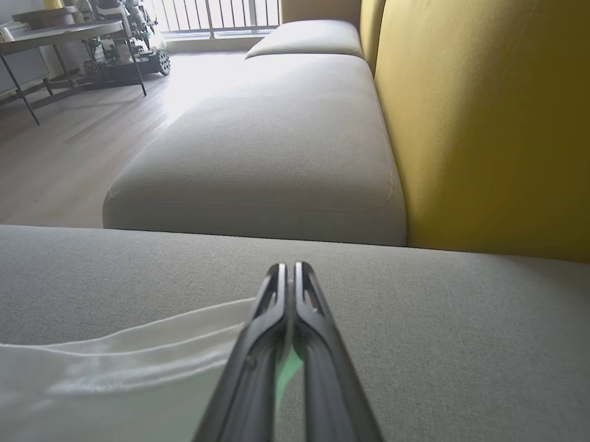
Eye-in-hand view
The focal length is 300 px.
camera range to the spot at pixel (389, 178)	557mm
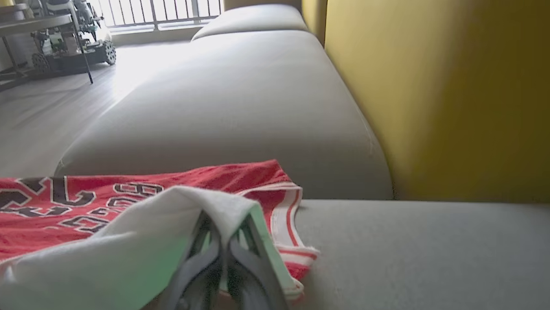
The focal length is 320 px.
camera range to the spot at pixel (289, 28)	1431mm
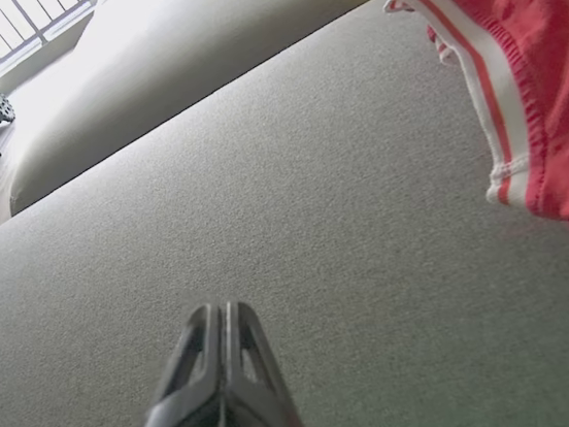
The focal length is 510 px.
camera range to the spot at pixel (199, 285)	249mm
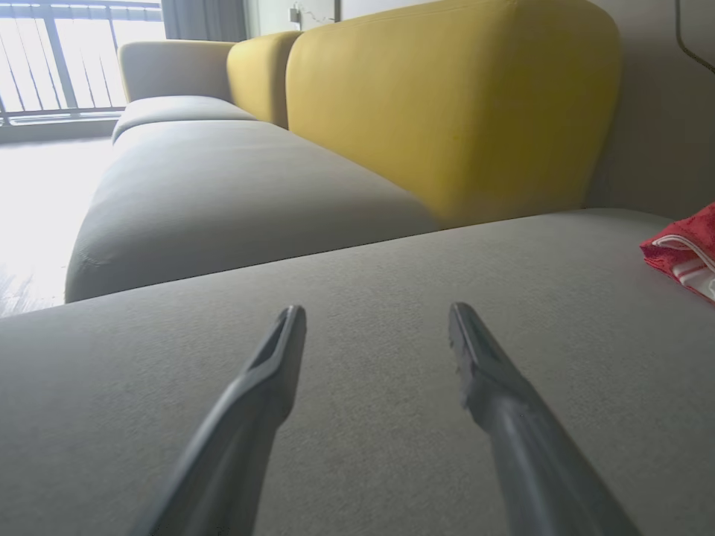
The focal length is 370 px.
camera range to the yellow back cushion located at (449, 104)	616mm
